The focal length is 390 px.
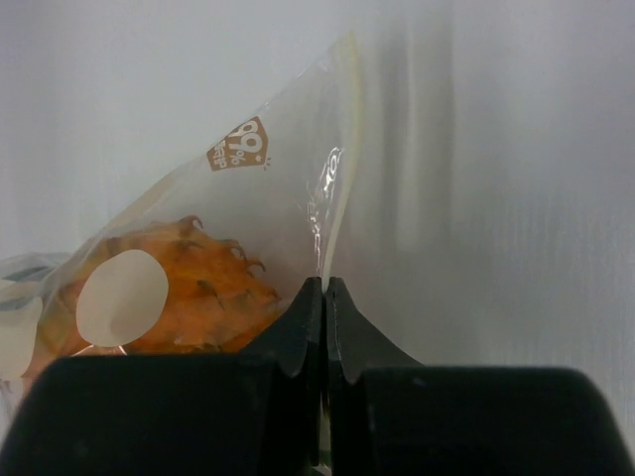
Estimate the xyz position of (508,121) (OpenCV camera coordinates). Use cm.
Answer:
(6.6, -4.1, 13.6)

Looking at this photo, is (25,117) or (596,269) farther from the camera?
(25,117)

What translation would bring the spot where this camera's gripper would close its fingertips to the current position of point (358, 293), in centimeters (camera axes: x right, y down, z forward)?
(1.5, 0.5, 2.3)

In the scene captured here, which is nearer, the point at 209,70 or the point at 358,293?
the point at 358,293

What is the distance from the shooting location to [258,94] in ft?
0.63

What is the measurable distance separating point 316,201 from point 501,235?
0.259 ft

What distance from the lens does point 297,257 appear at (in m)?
0.18

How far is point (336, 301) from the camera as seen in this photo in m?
0.12

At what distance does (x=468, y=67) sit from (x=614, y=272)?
3.37 inches

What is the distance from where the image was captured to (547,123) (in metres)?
0.13

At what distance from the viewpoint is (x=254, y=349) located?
82mm

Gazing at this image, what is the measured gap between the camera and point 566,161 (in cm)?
12.8

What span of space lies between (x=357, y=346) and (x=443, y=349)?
85 mm

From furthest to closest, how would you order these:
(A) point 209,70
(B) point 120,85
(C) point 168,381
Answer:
(B) point 120,85
(A) point 209,70
(C) point 168,381

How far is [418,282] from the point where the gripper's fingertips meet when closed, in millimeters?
39

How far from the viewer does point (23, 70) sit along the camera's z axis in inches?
12.23

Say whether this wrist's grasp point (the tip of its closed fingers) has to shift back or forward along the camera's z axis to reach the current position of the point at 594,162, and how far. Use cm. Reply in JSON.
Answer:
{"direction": "back", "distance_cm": 2.5}

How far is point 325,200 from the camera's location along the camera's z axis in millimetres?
174

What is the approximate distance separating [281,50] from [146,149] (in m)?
0.11

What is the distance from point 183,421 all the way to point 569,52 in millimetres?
151

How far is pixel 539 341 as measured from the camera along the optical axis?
0.448 feet

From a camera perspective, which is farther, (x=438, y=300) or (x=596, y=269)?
(x=438, y=300)

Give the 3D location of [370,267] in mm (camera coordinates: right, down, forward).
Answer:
(21, 12, 168)

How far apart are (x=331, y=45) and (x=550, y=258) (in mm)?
122

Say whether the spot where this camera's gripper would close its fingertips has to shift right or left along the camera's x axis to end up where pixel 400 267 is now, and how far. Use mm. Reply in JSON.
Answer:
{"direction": "right", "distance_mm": 31}

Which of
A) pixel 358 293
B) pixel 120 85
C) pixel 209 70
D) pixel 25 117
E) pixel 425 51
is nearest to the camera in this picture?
pixel 425 51

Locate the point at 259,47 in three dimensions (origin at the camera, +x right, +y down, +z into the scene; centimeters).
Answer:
(-3.1, -9.4, 18.9)
